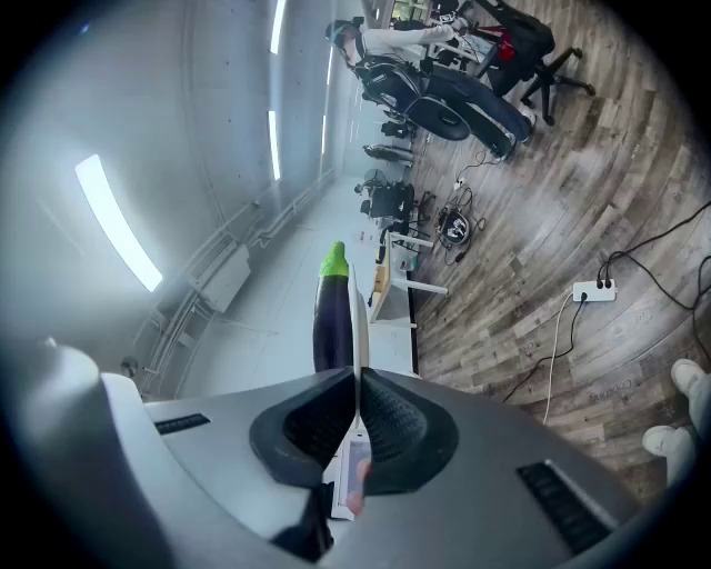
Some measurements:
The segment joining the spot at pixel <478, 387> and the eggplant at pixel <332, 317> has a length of 1.54 metres.
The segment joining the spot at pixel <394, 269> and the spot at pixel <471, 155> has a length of 2.34 metres.
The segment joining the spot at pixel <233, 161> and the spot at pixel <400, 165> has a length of 4.99 metres.
